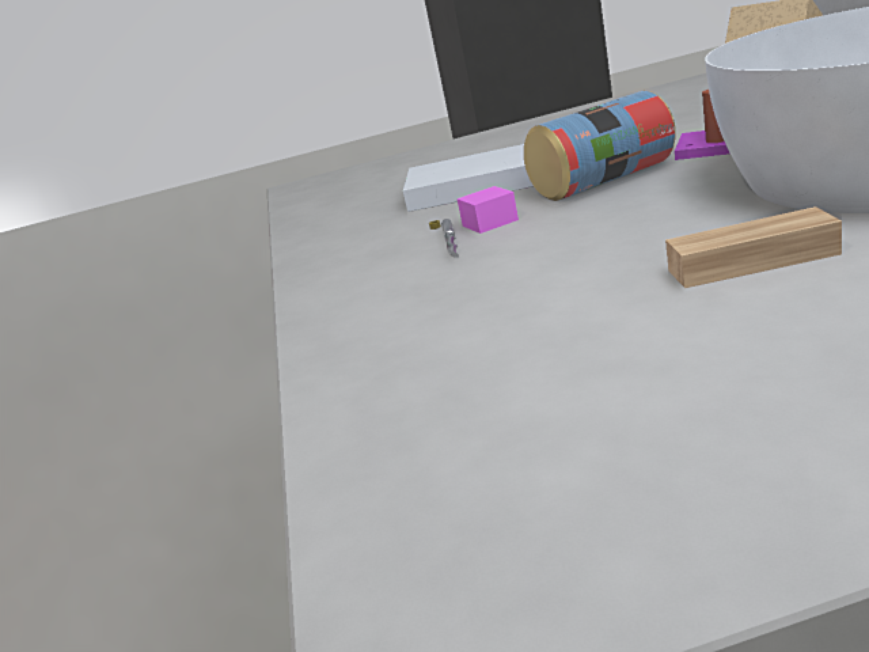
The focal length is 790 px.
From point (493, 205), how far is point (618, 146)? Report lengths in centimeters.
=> 12.1
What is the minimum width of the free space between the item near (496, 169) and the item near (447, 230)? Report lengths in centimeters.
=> 7.6
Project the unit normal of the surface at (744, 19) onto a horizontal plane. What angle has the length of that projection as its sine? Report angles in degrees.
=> 57
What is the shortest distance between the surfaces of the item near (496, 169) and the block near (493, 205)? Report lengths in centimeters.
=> 6.3
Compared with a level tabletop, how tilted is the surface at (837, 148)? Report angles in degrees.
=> 76
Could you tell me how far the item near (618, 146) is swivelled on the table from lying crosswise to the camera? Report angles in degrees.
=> 27
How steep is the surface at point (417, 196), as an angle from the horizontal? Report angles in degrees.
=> 90
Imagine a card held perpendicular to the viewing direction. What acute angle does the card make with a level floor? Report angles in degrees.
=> 66
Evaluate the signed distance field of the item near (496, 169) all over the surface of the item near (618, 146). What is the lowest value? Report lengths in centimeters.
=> 1.4
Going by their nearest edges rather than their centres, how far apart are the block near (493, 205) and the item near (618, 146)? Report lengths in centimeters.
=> 4.0
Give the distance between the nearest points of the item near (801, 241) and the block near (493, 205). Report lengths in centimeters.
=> 18.7
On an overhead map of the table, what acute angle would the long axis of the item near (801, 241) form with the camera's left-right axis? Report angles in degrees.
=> 2
